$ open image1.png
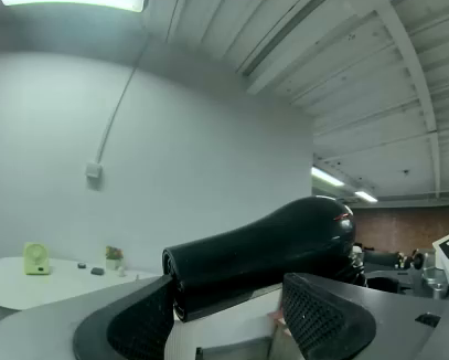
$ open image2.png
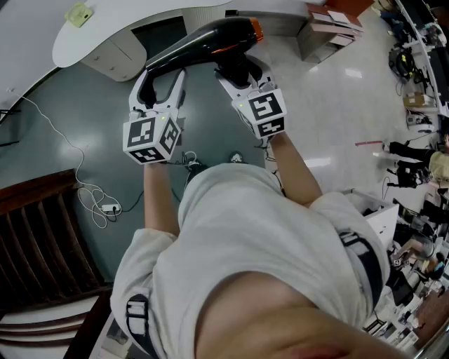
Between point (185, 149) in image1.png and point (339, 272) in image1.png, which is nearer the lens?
point (339, 272) in image1.png
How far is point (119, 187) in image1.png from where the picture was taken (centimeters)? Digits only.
95.9
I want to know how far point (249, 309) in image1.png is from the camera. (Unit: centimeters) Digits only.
121.9
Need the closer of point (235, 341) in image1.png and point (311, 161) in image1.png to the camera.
point (235, 341) in image1.png
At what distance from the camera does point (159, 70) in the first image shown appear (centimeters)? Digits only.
114.9
